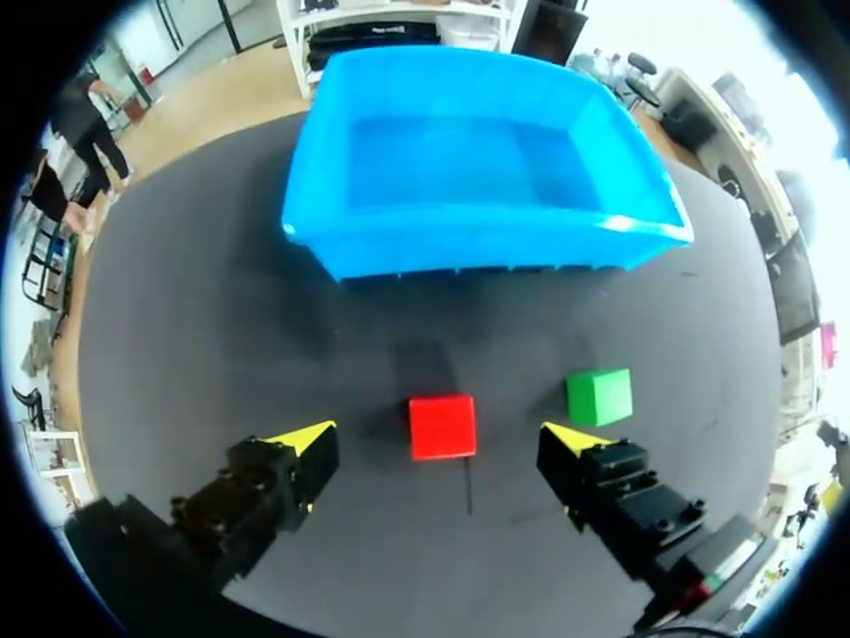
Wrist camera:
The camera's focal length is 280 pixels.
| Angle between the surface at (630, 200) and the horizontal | 88° |
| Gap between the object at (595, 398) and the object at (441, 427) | 66 millimetres |
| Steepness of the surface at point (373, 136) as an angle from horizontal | 4° |
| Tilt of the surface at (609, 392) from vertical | 89° |
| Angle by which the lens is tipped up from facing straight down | 13° |
